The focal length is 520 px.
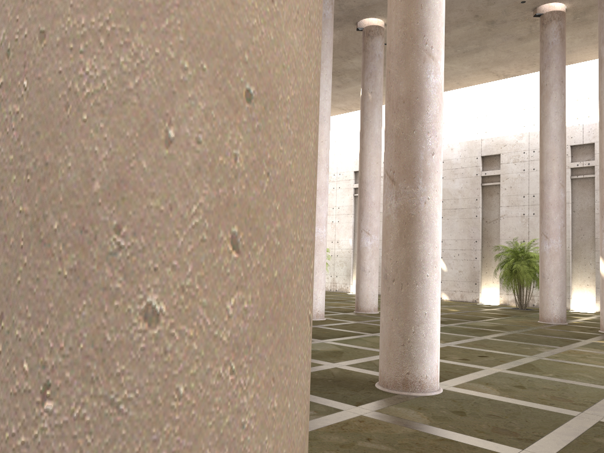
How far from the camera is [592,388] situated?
24.2 feet

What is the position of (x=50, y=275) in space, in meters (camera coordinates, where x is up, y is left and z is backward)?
(-0.07, 0.38, -0.79)

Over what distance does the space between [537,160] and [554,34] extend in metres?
8.32

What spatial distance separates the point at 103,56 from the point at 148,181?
0.21 meters

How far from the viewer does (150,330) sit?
2.66ft

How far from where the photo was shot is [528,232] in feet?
80.4

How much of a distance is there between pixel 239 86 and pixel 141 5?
198mm

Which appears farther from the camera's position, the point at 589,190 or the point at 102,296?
the point at 589,190

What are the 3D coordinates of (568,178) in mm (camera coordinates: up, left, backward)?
(2157, -11976, -23471)

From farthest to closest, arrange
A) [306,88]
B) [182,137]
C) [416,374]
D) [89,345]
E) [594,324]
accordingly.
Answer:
1. [594,324]
2. [416,374]
3. [306,88]
4. [182,137]
5. [89,345]

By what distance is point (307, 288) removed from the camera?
1081mm

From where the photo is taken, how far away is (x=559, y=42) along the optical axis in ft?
56.6

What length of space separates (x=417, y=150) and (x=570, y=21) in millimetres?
15414

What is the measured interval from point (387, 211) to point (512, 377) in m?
3.37

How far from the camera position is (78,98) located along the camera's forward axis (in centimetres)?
81

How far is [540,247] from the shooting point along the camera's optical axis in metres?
17.2

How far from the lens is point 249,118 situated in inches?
36.0

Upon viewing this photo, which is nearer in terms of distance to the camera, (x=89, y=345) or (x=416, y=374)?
(x=89, y=345)

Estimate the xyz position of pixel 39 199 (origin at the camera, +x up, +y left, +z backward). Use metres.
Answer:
(0.04, 0.40, -0.80)

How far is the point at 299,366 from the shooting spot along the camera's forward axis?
104 cm

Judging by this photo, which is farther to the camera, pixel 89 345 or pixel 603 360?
pixel 603 360

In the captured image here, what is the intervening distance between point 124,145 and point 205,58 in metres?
0.20

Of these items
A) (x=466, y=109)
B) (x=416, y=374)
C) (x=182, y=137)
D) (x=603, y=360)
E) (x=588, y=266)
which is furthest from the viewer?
(x=466, y=109)
